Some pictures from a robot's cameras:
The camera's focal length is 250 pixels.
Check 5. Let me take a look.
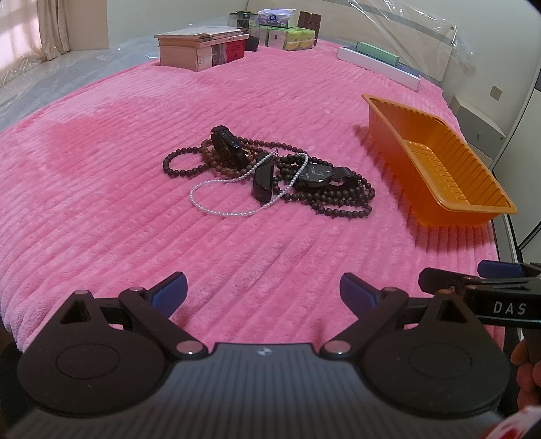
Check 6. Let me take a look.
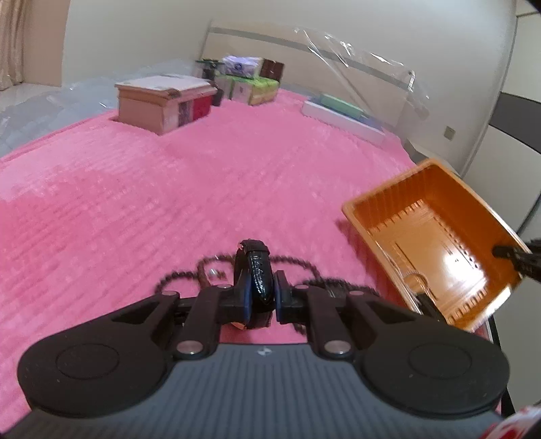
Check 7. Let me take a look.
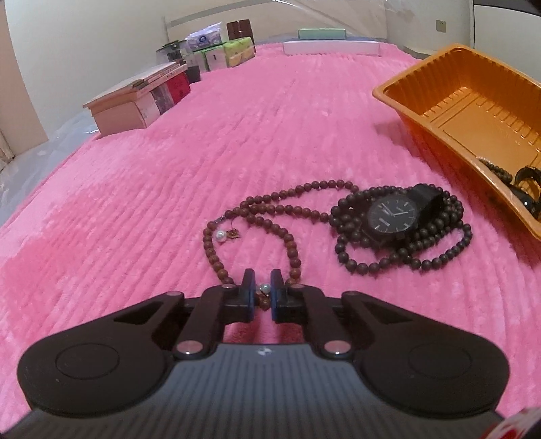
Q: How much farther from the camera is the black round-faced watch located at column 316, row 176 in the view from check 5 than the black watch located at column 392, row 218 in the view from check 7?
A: 11.5 cm
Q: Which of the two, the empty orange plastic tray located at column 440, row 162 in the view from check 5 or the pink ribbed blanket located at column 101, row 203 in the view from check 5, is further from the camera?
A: the empty orange plastic tray
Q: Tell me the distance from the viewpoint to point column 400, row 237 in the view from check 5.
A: about 25.4 cm
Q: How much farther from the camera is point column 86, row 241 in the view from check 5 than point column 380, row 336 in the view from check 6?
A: 14.0 cm
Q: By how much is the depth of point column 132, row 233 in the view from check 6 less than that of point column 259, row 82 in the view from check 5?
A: 24.8 cm
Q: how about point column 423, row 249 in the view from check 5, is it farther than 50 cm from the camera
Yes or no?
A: no
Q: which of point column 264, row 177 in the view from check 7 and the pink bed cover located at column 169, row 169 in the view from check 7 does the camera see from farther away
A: the pink bed cover located at column 169, row 169 in the view from check 7
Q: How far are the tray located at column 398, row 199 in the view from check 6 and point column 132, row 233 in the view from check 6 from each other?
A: about 40.8 cm
